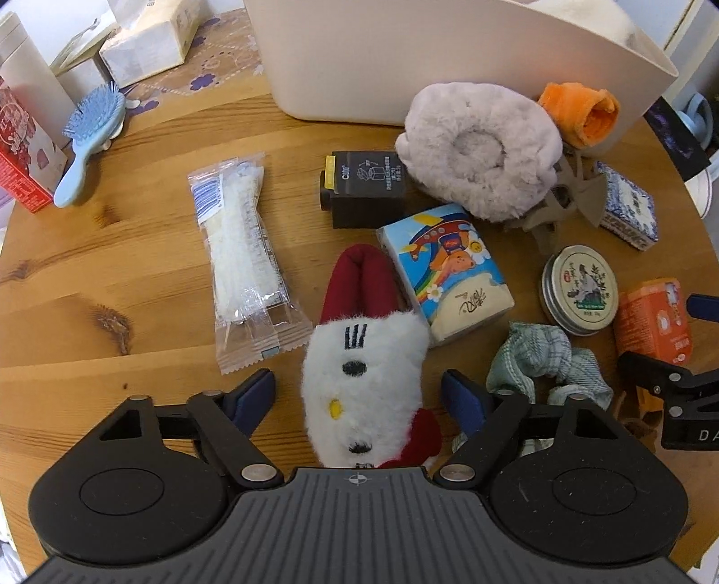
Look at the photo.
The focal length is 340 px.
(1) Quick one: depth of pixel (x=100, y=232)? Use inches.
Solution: Approximately 7.8 inches.
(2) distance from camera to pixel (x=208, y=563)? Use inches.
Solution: Approximately 1.4 inches.
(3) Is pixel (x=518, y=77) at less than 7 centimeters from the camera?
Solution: No.
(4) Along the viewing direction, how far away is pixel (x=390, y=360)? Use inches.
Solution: Approximately 4.9 inches.
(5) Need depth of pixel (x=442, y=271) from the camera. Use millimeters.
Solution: Approximately 162 millimeters.
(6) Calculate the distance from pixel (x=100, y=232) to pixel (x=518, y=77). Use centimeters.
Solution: Approximately 30.6 centimeters.
